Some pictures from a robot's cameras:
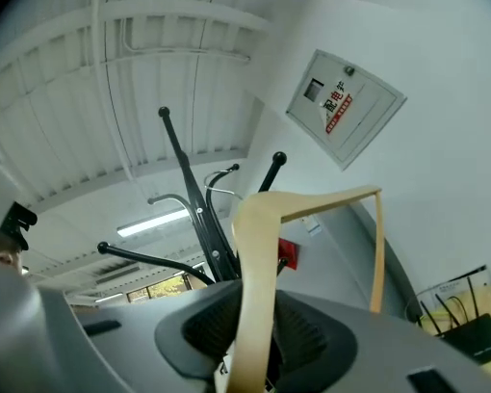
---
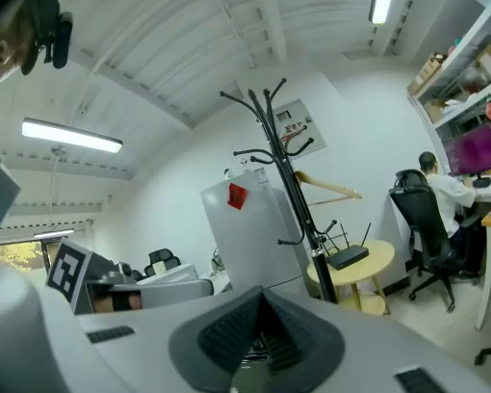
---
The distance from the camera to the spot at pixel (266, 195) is 101.1cm.
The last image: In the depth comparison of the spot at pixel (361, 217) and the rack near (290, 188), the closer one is the rack near (290, 188).
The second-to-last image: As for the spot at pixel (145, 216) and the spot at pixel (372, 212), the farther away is the spot at pixel (145, 216).
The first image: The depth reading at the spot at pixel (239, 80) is 131.8cm.
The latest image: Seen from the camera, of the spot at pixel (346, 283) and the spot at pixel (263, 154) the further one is the spot at pixel (263, 154).
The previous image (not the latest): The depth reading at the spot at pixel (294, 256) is 66.7cm.
